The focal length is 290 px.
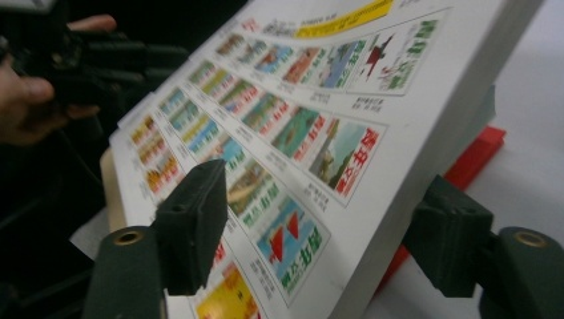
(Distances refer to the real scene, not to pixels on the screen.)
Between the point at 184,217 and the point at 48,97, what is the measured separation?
0.243 metres

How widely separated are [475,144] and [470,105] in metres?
0.065

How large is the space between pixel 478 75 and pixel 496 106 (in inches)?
3.68

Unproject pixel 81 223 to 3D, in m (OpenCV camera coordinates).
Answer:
(-0.948, 0.301, 1.364)

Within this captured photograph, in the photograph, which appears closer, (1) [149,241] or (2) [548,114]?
(1) [149,241]

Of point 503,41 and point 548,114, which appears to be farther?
point 548,114

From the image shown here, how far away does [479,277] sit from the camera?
6.8cm

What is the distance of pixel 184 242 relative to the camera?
0.218 ft

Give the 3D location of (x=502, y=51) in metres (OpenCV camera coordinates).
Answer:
(0.072, -0.036, 0.093)

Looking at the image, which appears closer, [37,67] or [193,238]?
[193,238]

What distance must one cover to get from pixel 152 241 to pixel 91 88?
0.757 feet

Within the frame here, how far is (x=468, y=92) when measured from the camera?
0.093m

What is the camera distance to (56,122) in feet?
0.888

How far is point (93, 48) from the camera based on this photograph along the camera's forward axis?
10.47 inches

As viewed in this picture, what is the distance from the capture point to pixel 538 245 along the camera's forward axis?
60mm

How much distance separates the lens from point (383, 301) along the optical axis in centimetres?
13.6

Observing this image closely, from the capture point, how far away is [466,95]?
93mm
